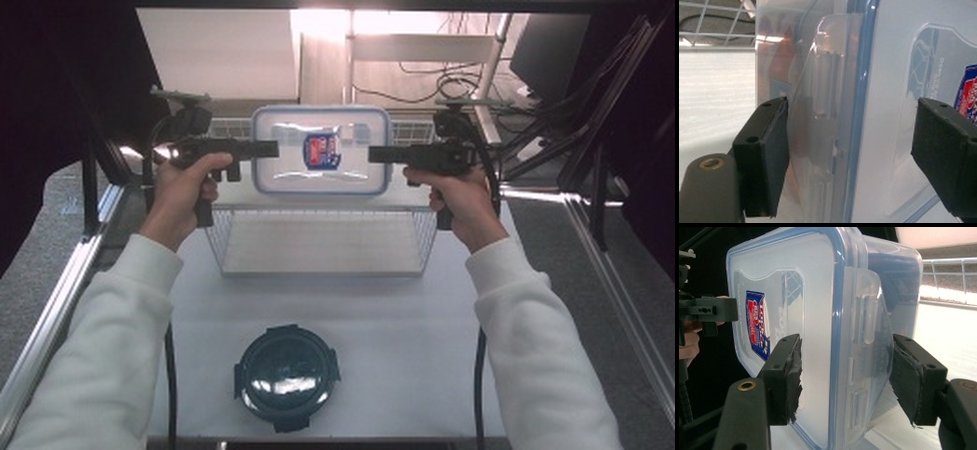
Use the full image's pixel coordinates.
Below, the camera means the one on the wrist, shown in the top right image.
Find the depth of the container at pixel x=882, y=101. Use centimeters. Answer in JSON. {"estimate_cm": 10.3}
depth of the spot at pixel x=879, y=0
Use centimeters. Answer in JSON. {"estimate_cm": 9.0}
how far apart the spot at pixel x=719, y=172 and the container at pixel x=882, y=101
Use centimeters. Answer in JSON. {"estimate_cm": 6.3}
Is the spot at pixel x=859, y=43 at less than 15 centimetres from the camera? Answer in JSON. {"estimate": true}
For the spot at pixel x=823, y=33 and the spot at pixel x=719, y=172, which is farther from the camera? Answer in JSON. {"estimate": "spot at pixel x=823, y=33"}
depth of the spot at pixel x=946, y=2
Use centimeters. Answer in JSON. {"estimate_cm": 13.0}
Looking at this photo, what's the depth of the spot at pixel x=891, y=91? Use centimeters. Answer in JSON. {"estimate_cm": 10.9}
